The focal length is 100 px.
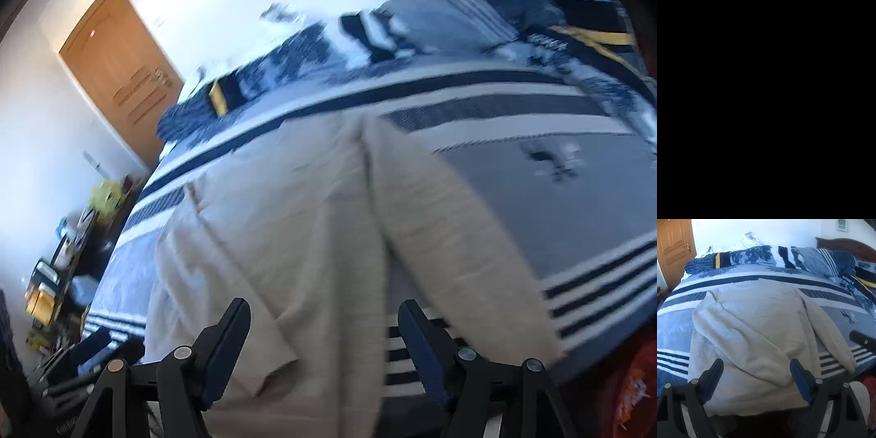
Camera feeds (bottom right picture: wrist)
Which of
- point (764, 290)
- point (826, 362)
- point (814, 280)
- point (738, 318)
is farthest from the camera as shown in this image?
point (814, 280)

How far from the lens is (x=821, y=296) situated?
52.5 centimetres

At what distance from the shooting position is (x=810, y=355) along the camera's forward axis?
27.3cm

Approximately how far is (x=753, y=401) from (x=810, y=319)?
32.3 centimetres

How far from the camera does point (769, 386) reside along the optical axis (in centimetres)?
21.7

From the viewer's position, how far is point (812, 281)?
0.660 metres

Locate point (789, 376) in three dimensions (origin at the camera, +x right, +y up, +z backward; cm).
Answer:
(5.9, -11.6, -22.9)

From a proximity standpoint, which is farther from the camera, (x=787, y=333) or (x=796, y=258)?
(x=796, y=258)

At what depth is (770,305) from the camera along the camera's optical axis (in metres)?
0.404

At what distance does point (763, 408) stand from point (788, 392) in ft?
0.245

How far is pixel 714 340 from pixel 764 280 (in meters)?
0.420

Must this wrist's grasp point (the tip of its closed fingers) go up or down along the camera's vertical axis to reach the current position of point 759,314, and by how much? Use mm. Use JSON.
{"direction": "up", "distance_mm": 90}

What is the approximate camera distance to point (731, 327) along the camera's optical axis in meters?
0.318

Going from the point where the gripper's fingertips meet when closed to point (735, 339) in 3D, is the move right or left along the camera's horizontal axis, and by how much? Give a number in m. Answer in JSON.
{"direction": "left", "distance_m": 0.077}

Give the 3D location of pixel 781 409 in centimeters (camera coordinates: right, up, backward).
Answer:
(4.4, -20.0, -19.9)

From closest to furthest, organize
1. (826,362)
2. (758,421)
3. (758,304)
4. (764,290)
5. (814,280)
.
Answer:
1. (758,421)
2. (826,362)
3. (758,304)
4. (764,290)
5. (814,280)

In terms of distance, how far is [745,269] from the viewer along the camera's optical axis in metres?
0.722

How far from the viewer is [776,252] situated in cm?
77.5

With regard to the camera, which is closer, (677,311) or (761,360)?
(761,360)

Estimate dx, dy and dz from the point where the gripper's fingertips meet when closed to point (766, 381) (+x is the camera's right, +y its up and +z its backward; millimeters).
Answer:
(14, -85, -93)

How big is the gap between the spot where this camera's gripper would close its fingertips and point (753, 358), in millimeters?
130

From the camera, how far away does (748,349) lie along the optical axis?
270 millimetres

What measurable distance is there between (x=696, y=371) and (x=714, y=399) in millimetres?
88

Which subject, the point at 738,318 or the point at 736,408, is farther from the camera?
the point at 738,318

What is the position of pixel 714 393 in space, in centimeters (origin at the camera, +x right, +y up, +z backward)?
(-12.3, -15.9, -19.4)

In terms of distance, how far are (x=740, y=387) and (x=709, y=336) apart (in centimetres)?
18.1

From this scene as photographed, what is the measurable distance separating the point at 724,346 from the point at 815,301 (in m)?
0.469
